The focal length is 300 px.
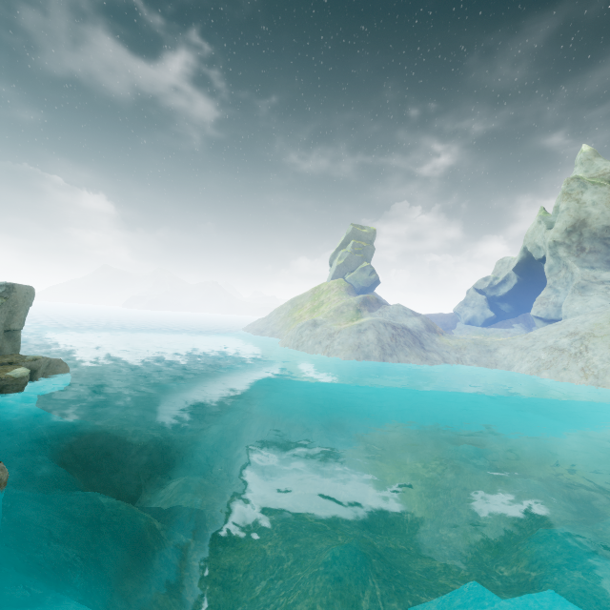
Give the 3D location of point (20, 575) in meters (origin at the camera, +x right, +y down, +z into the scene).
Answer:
(-6.20, 5.89, 6.65)

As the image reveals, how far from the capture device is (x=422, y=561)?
13891 mm

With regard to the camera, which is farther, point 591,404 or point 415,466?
point 591,404

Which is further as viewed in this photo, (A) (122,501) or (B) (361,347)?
(B) (361,347)

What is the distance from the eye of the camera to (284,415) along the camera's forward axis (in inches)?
1017

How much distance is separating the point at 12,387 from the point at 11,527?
26.5 feet

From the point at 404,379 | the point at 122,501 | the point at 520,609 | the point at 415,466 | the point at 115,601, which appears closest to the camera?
the point at 520,609

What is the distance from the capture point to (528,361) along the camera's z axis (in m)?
32.0

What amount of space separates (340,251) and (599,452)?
179ft

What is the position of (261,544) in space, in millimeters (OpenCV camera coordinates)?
(-2013, 11126, 14156)

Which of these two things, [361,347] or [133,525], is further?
[361,347]

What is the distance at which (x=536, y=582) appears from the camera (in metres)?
10.8

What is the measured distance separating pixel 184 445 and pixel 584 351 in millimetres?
37629

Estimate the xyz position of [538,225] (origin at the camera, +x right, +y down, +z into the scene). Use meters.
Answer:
(38.70, -13.22, 50.66)

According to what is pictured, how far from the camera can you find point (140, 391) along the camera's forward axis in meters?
42.2

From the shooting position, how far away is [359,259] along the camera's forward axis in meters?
66.1

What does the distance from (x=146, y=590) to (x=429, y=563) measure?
11456 mm

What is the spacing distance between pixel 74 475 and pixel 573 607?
22.4 m

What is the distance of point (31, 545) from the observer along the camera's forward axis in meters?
8.22

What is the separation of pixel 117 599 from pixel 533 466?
24.0m

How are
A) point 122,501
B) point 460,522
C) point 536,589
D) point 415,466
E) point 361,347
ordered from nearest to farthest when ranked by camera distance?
point 536,589 < point 122,501 < point 460,522 < point 415,466 < point 361,347

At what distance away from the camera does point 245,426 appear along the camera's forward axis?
26.9 m

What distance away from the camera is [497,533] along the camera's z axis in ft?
51.6
